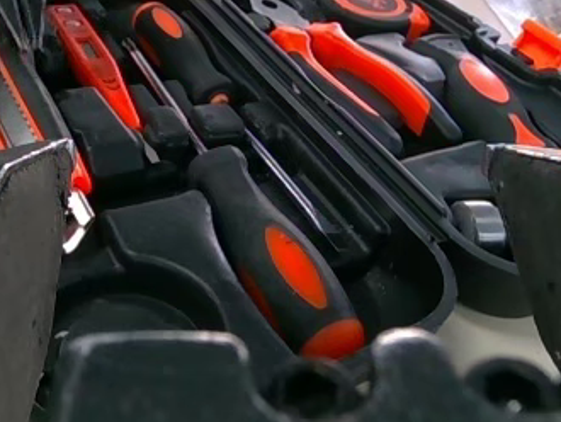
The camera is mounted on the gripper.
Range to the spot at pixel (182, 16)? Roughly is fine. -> Roughly 33 cm
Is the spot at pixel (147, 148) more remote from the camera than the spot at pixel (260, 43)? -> No
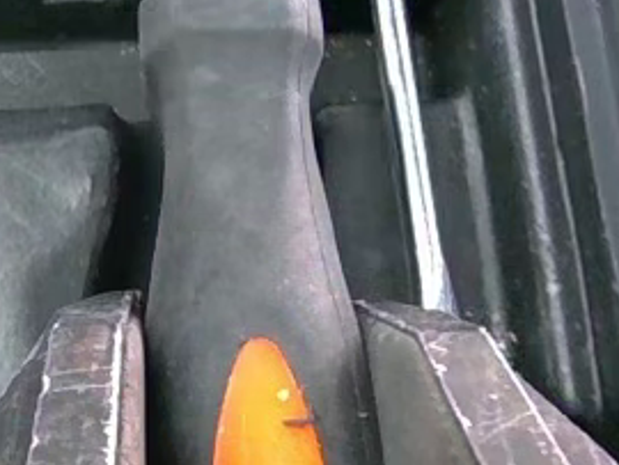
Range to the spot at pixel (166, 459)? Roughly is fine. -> Roughly 8 cm
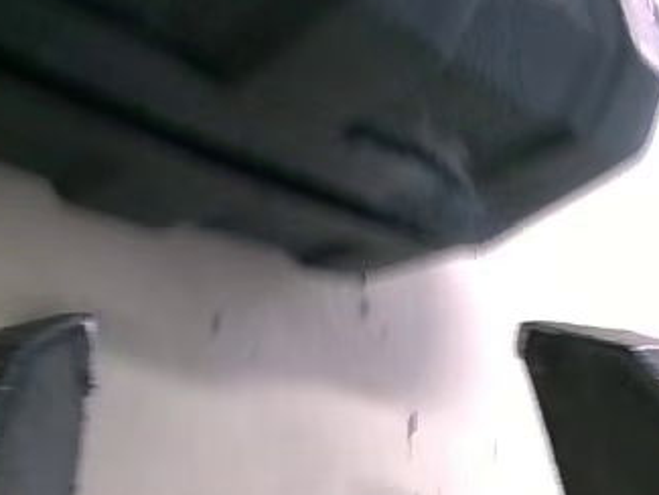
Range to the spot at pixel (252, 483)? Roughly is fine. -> Roughly 11 cm
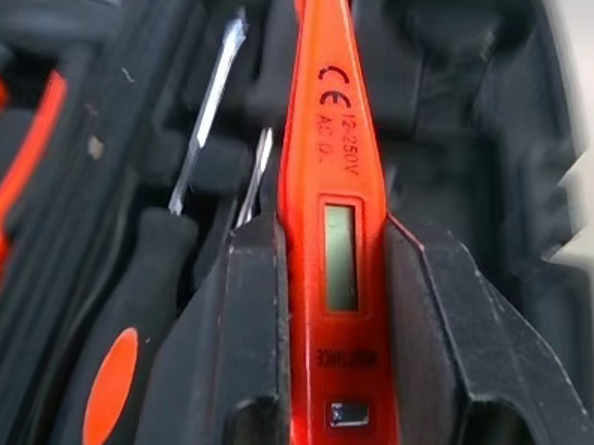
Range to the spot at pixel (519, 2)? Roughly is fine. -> Roughly 22 cm
